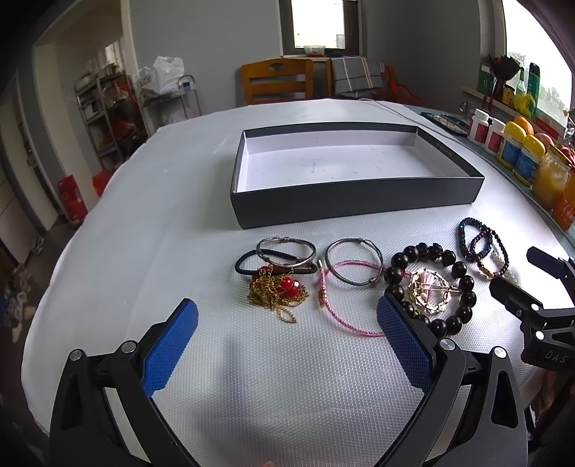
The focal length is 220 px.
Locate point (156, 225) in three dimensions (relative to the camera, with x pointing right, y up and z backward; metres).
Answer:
(-0.150, 0.014, -0.222)

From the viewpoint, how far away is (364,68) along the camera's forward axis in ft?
2.989

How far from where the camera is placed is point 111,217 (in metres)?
0.245

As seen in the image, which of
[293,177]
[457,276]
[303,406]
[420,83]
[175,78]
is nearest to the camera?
[303,406]

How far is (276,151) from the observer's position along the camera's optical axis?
0.312 meters

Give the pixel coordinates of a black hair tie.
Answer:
(252, 268)

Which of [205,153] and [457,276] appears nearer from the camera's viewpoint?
[457,276]

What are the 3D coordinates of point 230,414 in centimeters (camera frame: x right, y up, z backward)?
(-3.4, -10.5, -9.7)

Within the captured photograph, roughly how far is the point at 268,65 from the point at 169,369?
1371 millimetres

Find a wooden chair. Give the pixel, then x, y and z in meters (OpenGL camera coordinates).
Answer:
(277, 84), at (-0.059, 0.870, -1.044)

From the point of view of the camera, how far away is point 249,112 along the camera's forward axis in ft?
1.693

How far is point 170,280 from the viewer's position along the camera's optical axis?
0.553 feet

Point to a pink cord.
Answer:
(345,316)

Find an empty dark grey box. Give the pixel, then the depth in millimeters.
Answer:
(356,207), 198 millimeters

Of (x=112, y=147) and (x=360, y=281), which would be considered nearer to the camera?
(x=360, y=281)

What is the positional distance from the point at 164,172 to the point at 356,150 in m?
0.309

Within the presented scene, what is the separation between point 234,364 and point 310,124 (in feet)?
1.005

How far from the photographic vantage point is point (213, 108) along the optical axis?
1136 millimetres

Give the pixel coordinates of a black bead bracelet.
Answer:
(431,284)

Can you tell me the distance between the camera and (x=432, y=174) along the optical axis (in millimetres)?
254

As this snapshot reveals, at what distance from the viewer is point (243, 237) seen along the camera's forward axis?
197 mm

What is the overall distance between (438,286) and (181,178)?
33.7cm
